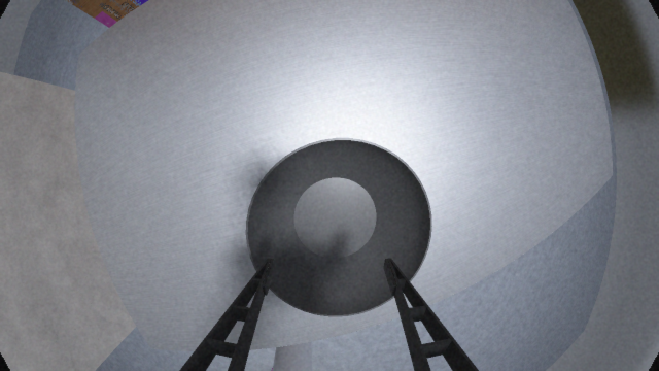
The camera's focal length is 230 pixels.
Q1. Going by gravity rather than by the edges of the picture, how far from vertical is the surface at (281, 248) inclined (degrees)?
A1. around 34°

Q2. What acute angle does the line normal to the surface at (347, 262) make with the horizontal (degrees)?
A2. around 42°

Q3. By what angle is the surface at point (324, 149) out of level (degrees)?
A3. around 69°

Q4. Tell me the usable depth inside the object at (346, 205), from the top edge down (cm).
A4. around 6.1 cm

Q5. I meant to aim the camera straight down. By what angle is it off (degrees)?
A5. around 7°

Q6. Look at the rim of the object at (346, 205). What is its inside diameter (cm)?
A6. around 15.2 cm

